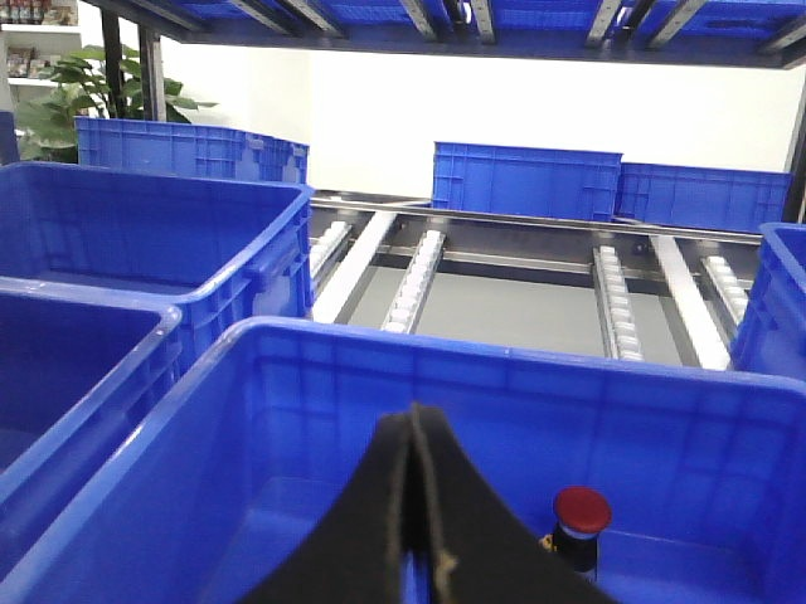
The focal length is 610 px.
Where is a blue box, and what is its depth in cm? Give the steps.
Location: (522, 181)
Opposite edges: (435, 176), (616, 187)
Apparent size = √((616 − 435)² + (187 − 176)²) = 181 px
Physical size ≈ 34.9 cm
Distance = focal length × physical size ÷ apparent size = 610 × 34.9 ÷ 181 = 117.6 cm
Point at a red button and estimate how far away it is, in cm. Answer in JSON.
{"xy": [583, 510], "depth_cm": 41.1}
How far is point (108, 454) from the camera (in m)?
0.377
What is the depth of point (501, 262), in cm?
105.1
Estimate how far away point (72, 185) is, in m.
0.794
